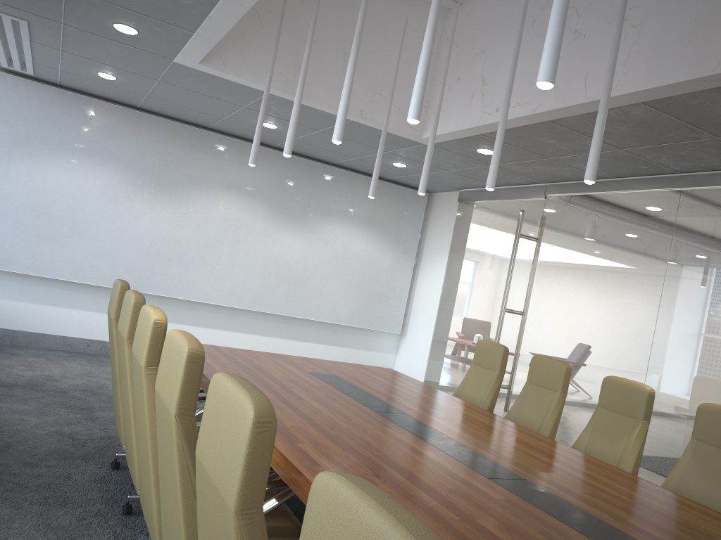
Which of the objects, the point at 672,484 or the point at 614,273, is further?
the point at 614,273

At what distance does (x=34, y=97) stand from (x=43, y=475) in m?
5.61

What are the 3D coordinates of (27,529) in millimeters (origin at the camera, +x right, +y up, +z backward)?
(-1875, -1462, -3518)

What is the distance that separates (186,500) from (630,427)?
3480 millimetres

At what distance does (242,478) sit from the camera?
4.85 feet

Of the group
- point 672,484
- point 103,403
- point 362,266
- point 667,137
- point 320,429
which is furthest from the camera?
point 362,266

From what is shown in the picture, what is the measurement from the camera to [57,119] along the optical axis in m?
8.19

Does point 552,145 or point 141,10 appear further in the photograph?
point 552,145

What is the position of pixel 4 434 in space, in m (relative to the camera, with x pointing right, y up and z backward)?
(-2.81, -1.30, -4.94)

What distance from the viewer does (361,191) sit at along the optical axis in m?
10.2

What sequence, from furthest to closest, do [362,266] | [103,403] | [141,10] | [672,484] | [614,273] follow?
[362,266]
[614,273]
[103,403]
[141,10]
[672,484]

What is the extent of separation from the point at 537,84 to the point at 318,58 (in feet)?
14.8

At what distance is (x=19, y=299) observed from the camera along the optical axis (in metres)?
8.32

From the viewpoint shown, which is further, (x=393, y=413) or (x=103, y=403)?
(x=103, y=403)

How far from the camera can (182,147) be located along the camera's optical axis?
891 centimetres

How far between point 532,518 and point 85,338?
25.0ft

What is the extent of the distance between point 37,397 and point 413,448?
14.4 feet

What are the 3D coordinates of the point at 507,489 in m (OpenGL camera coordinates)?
(0.70, -1.05, -2.98)

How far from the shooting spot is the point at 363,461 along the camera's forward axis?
2.98 meters

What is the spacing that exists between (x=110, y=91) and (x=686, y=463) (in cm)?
752

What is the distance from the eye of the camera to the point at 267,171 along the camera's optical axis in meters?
9.49

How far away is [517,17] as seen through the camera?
5997mm

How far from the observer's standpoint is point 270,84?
6.03m
